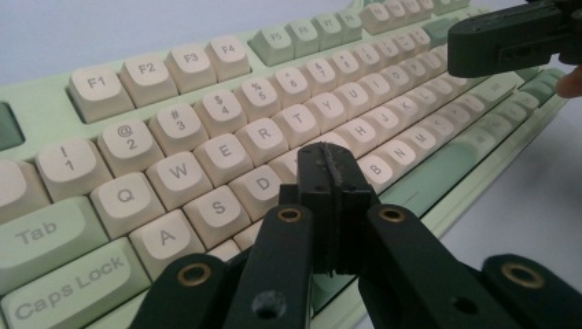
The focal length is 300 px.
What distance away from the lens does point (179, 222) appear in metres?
0.10

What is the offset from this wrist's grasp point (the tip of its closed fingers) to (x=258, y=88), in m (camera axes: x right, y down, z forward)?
(-0.024, -0.036, 0.021)

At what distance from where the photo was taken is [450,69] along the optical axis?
14.2 cm

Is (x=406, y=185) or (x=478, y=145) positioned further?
(x=478, y=145)

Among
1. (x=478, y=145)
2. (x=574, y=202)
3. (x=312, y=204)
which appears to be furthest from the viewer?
(x=574, y=202)

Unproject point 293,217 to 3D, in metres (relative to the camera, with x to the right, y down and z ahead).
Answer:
(0.000, 0.013, 0.074)

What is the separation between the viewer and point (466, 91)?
191 millimetres

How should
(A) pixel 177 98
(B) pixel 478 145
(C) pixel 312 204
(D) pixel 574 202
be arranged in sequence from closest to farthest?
(C) pixel 312 204 < (A) pixel 177 98 < (B) pixel 478 145 < (D) pixel 574 202

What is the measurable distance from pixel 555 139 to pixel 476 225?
0.435 ft

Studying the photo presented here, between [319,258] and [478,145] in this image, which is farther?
[478,145]

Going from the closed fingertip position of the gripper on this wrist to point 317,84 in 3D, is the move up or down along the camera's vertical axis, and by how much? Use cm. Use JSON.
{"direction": "up", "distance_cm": 4.2}

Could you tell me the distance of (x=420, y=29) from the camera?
201 mm

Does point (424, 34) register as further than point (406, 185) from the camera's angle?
Yes

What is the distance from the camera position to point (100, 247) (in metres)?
0.09

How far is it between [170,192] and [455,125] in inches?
5.80

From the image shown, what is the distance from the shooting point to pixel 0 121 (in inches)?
3.76

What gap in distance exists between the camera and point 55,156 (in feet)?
0.31

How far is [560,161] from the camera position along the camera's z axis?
0.710ft

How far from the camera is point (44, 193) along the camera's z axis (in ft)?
0.30

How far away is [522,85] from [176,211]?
0.827ft

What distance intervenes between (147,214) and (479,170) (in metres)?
0.16

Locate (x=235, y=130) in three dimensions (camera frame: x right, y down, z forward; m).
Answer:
(-0.023, -0.014, 0.125)

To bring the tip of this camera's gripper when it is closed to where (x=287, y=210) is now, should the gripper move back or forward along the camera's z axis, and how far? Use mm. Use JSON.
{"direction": "back", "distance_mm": 37}

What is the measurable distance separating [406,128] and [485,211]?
7.0 centimetres

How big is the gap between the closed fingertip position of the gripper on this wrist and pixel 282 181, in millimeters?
14

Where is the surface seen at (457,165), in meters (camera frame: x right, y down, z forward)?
(0.084, 0.000, 0.149)

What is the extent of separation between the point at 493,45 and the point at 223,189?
0.13 meters
